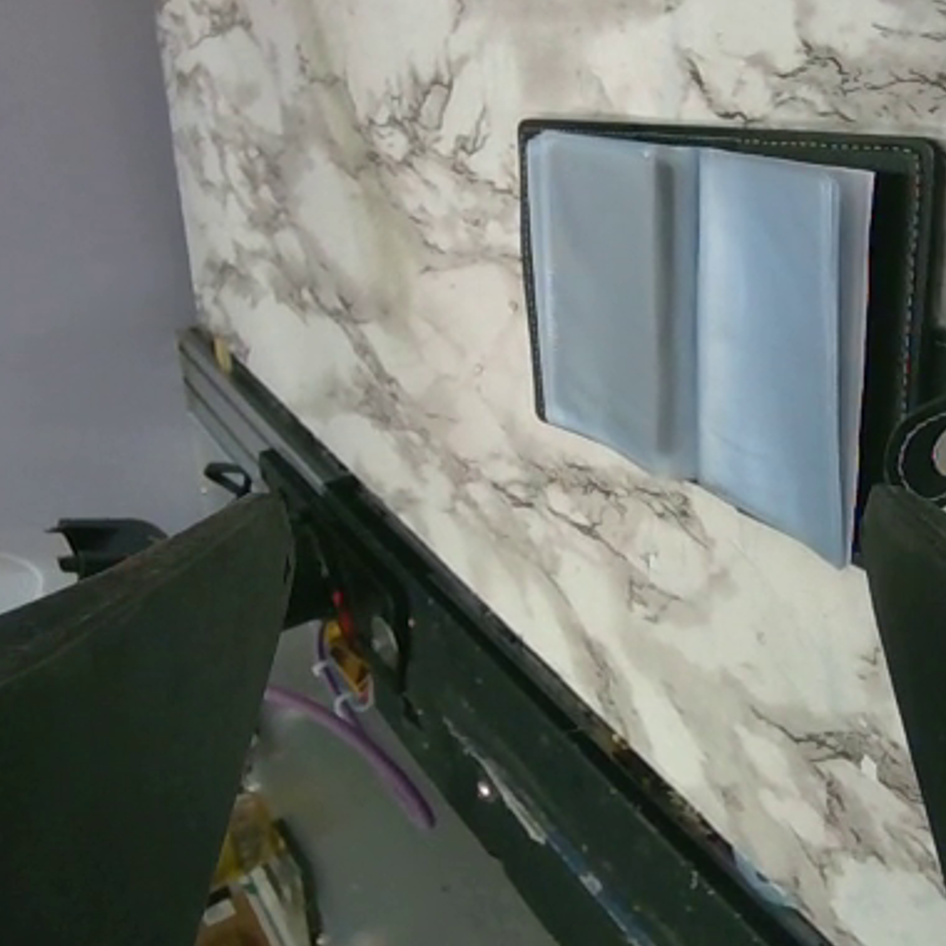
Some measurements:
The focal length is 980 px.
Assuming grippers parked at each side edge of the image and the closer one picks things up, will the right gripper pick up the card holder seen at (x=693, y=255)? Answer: yes
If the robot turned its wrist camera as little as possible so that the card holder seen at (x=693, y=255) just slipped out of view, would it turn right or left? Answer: left
